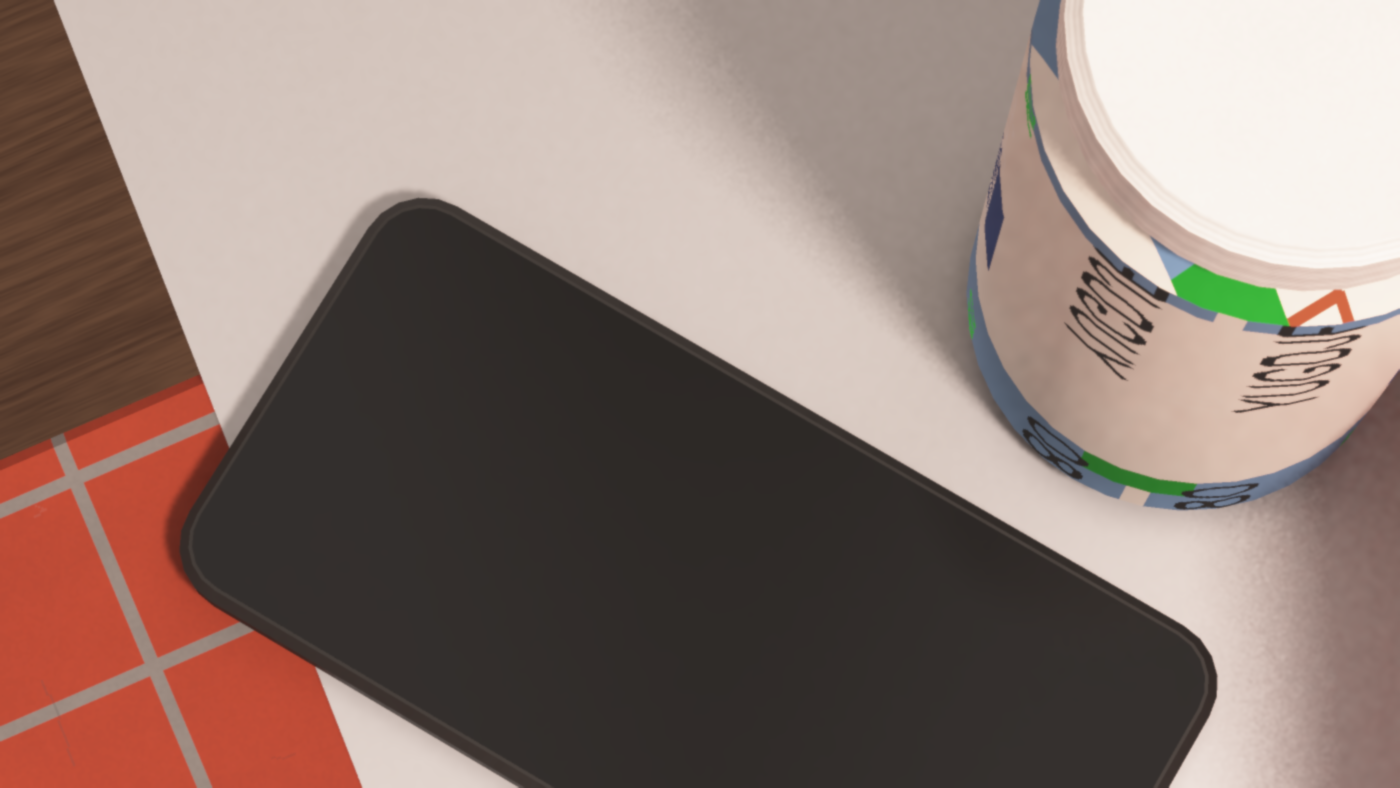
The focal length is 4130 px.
In camera coordinates, the surface at (1273, 209) has a depth of 0.47m.
The 3D distance between the surface at (416, 363) and the phone near (652, 556) comes to 0.04m.
Along the camera's viewing axis, the surface at (995, 185) is 0.55m out.
